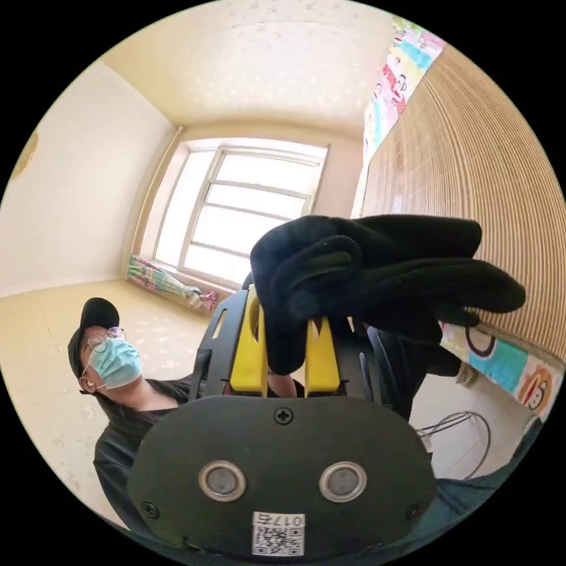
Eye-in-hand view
Q: Which has the larger depth value, the spot at pixel [283, 175] or the spot at pixel [178, 243]?
A: The spot at pixel [178, 243]
Q: Tell me whether the spot at pixel [345, 338] is closer to the camera than the spot at pixel [225, 177].
A: Yes
Q: Tell me by how much the spot at pixel [256, 233] is farther from the camera than the spot at pixel [247, 370].
A: Roughly 1.65 metres
Q: Range to the spot at pixel [245, 259]?
A: Roughly 1.79 metres
Q: Measure how far the spot at pixel [245, 259] and the spot at pixel [345, 338] are from each other.
A: Roughly 1.81 metres
Q: Roughly how far is the spot at pixel [256, 233] from the spot at pixel [225, 177] in the actual scene?
A: Roughly 0.87 metres
